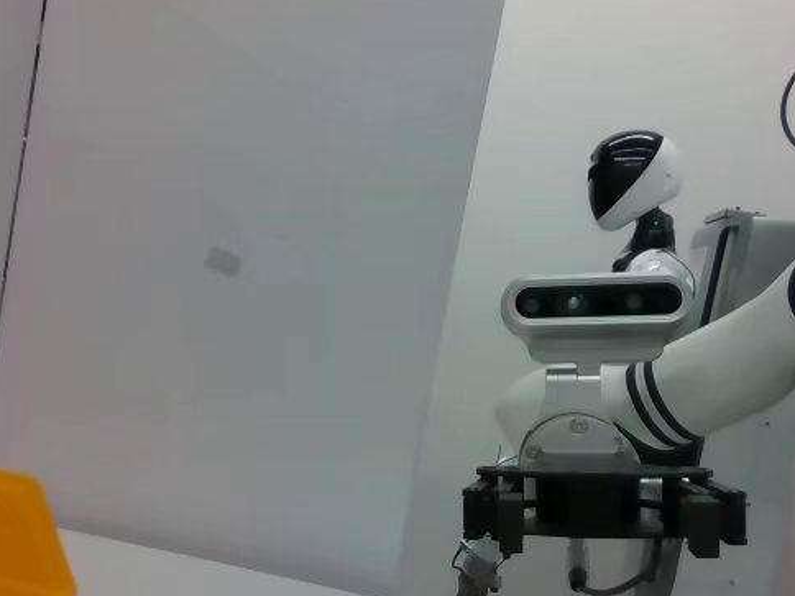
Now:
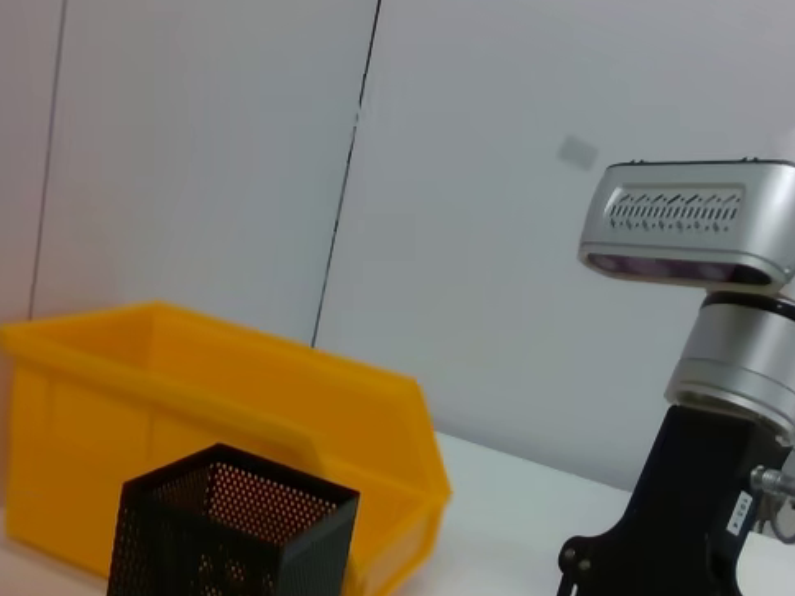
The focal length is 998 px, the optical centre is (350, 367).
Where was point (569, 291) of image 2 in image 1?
[225, 391]
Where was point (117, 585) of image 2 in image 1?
out of view
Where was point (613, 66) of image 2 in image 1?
[249, 185]
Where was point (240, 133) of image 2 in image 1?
out of view
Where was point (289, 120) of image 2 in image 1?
out of view
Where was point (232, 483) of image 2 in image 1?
out of view
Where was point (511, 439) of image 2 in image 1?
[181, 538]
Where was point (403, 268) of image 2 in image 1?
[65, 376]
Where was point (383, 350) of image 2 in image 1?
[49, 459]
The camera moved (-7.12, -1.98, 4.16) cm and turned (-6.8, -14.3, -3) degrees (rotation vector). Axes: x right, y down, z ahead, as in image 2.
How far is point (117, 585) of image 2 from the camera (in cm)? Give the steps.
Same point in image 1: out of view, so can't triangulate
Depth by eye ≈ 38.6 cm
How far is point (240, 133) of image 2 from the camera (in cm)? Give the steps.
Same point in image 1: out of view, so can't triangulate
Depth by eye ≈ 71.1 cm
